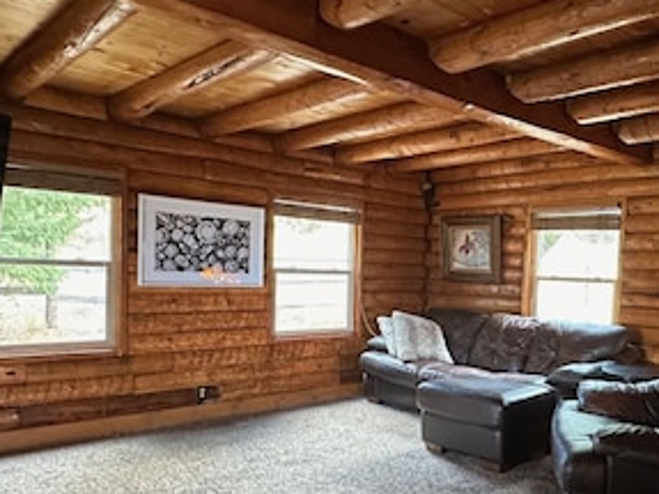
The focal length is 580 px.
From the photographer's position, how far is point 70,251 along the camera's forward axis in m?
5.03

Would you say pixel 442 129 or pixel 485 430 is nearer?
pixel 485 430

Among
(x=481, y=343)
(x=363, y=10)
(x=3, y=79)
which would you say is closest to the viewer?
(x=363, y=10)

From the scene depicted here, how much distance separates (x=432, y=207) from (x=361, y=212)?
0.94 meters

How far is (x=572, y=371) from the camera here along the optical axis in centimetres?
411

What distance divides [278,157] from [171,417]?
2478 mm

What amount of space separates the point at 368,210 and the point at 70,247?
271cm

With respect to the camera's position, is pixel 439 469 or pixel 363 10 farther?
pixel 439 469

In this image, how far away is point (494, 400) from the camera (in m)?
3.61

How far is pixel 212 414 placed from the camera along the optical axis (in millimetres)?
5308

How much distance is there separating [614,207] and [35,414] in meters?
4.83

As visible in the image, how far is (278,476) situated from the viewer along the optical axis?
369 cm

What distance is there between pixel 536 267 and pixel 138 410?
372 cm

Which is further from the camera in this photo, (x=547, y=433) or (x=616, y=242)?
(x=616, y=242)

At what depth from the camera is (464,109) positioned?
3.27m

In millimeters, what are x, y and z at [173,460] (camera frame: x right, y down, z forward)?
(-974, 1448, 4111)

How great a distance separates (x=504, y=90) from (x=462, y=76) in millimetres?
355

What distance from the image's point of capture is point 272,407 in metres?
5.56

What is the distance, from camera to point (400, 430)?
4623mm

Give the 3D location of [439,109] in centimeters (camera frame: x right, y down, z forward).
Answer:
(72, -85, 362)

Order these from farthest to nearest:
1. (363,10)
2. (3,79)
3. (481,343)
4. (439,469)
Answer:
1. (481,343)
2. (3,79)
3. (439,469)
4. (363,10)

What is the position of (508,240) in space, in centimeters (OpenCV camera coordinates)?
(188, -7, 573)

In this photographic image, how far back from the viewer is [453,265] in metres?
6.27
